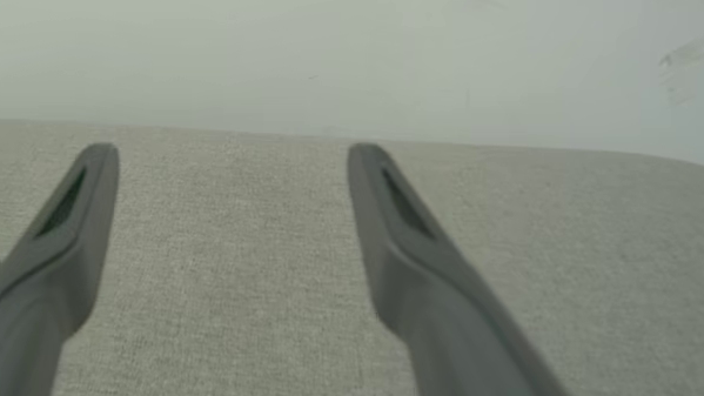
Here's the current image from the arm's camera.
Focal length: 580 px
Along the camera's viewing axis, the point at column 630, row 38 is 61.5 cm out.
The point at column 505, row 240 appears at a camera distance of 37.4 cm.
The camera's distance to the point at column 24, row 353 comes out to 6.5 cm.
